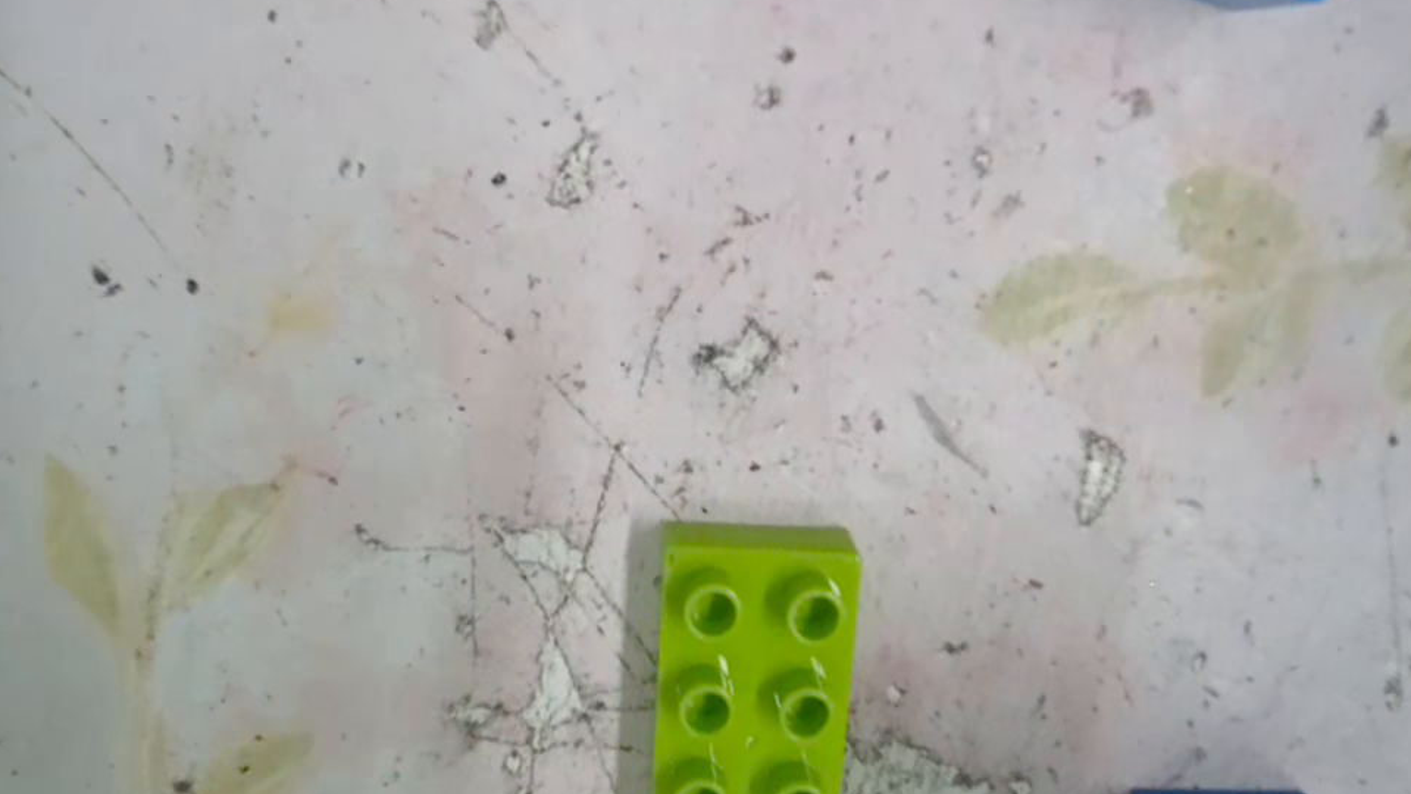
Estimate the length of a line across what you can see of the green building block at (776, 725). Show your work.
Actual size ~ 3.0 cm
Edges: (658, 719), (844, 729)
Size in pixels = sqrt((844 - 658)**2 + (729 - 719)**2) = 186 px
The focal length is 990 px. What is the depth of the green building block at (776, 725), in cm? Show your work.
Distance from the camera = focal length * actual size / size in pixels = 990 * 3.0 / 186 = 16.0 cm
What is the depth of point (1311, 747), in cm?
17.6
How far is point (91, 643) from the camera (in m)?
0.17
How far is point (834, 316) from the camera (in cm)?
15.8
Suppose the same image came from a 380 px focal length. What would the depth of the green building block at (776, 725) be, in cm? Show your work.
Distance from the camera = focal length * actual size / size in pixels = 380 * 3.0 / 186 = 6.1 cm
